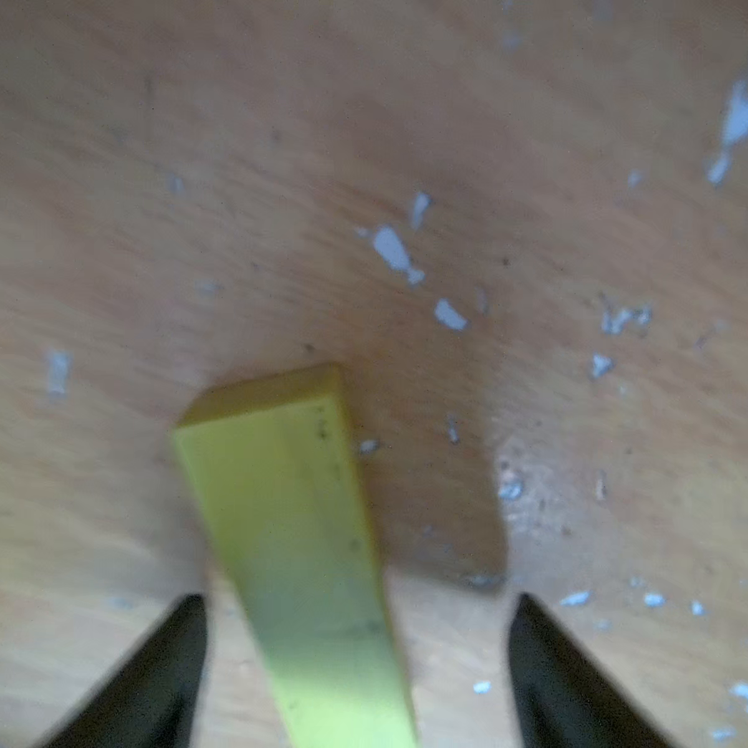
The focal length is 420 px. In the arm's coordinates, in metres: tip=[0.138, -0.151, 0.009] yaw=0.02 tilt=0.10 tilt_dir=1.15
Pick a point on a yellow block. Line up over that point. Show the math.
Yellow block: at (265, 453)
Spot straight below the gripper: (348, 616)
Error right in the picture: about -0.014 m
Error up in the picture: about 0.046 m
Picture right, in the arm's axes = (cos(yaw), sin(yaw)) = (cos(0.02), sin(0.02)) = (1.000, 0.020)
Picture up, in the arm's axes = (-sin(yaw), cos(yaw)) = (-0.020, 1.000)
Move = error right * picture right + error up * picture up = -0.014 * (1.000, 0.020) + 0.046 * (-0.020, 1.000) = (-0.015, 0.046) m
New position = tip + move = (0.138, -0.151) + (-0.015, 0.046) = (0.123, -0.105) m
Distance to move = sqrt((-0.015)^2 + 0.046^2) = 0.048 m
Lined up already (within 0.02 m)? 0.048 >= 0.02, so no
